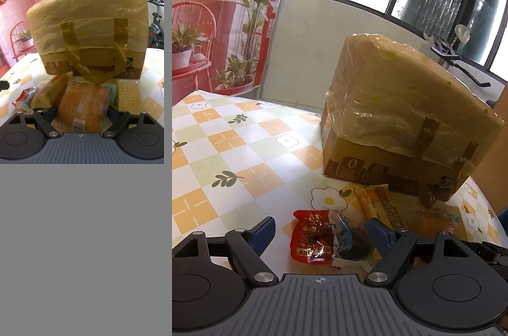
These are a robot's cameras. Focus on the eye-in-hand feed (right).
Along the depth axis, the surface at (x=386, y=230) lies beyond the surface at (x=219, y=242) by 0.029 meters.
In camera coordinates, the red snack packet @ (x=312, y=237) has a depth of 0.210 meters.
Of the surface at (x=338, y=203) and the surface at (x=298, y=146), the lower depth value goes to the surface at (x=338, y=203).
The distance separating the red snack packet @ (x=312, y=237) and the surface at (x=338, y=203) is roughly 0.082 meters.
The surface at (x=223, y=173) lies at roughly 0.242 meters from the camera.
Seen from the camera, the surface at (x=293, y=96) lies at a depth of 1.592 meters.
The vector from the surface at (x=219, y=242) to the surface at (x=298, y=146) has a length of 0.280 meters.
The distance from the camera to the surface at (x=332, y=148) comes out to 0.279 meters.
